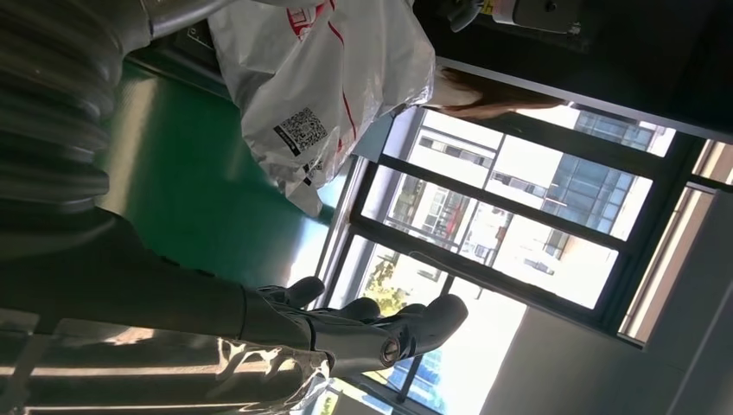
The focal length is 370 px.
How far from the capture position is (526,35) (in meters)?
0.473

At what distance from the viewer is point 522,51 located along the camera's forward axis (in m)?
0.475

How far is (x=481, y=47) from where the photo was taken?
488 millimetres

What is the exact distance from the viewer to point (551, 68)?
1.520 ft

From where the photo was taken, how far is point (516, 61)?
476mm
